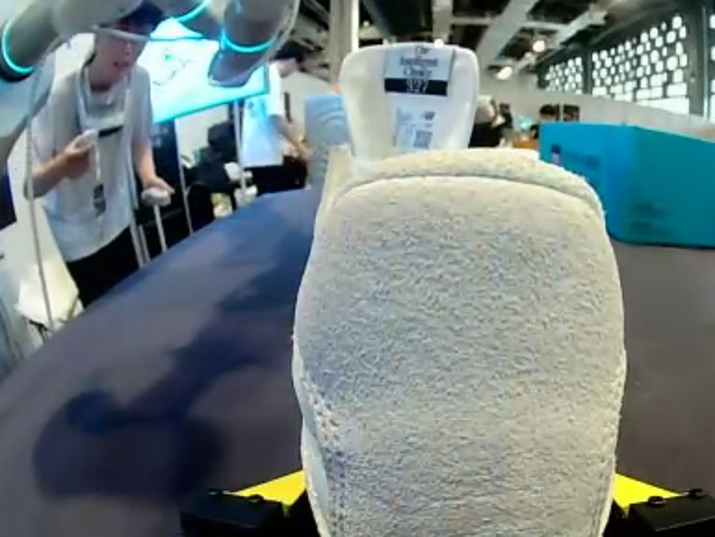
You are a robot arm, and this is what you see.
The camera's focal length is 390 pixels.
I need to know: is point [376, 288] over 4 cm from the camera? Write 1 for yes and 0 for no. 1
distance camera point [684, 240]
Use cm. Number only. 34.7
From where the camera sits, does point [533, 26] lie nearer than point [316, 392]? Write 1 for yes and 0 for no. 0
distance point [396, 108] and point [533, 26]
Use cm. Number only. 802.4
